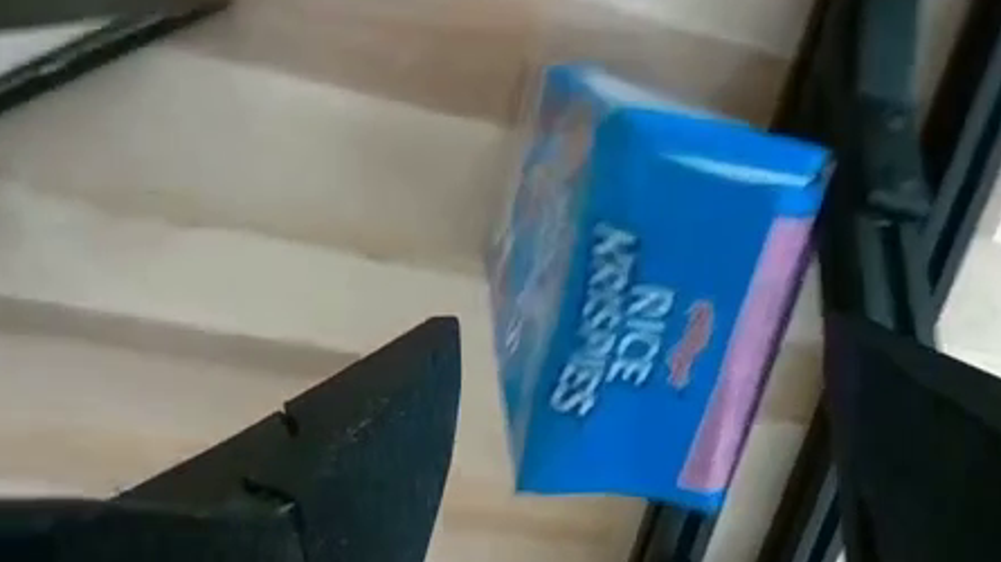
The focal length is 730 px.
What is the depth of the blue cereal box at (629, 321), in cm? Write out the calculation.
Real size ≈ 7.2 cm
Edge pixels: (579, 492), (693, 111)
Apparent size = √((693 − 579)² + (492 − 111)²) = 398 px
Depth = focal length × real size ÷ apparent size = 730 × 7.2 ÷ 398 = 13.2 cm
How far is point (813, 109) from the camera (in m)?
0.229
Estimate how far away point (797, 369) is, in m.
0.282
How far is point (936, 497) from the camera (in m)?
0.078
